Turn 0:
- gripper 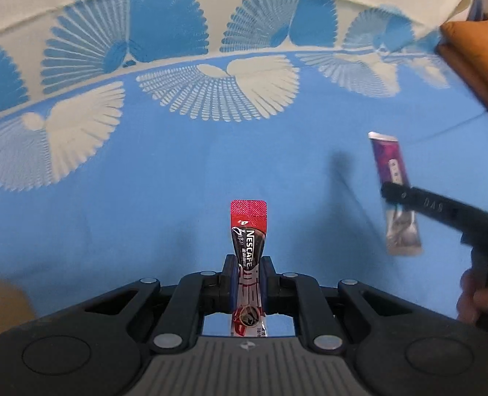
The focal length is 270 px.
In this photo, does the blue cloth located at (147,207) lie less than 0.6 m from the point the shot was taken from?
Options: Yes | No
Yes
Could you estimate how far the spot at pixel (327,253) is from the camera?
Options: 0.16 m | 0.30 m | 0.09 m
0.30 m
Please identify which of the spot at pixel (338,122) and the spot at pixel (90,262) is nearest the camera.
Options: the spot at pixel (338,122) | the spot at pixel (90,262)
the spot at pixel (90,262)
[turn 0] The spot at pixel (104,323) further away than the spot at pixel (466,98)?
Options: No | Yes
No
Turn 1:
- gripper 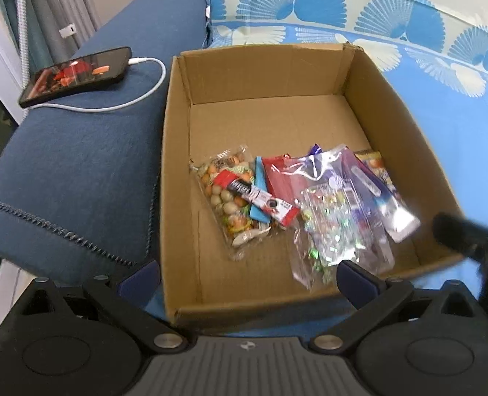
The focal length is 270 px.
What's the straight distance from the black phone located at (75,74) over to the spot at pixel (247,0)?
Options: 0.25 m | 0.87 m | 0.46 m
0.46 m
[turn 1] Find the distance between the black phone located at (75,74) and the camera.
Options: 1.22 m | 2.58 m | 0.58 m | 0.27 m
0.27 m
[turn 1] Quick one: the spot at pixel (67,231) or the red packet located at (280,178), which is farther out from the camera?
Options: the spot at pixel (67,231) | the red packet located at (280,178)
the red packet located at (280,178)
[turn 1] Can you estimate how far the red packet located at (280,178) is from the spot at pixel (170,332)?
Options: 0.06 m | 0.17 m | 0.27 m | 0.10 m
0.27 m
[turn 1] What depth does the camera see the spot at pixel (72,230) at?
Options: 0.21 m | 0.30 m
0.21 m
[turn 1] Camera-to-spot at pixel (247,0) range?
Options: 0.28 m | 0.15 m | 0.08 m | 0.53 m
0.53 m
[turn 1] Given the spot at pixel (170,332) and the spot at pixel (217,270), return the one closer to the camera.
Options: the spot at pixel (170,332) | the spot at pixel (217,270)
the spot at pixel (170,332)
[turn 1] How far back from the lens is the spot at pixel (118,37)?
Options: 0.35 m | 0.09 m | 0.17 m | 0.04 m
0.35 m
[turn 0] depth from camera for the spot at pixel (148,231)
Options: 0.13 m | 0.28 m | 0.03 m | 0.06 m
0.28 m
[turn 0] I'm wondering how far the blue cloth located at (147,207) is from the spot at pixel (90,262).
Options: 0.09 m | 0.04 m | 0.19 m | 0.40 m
0.09 m
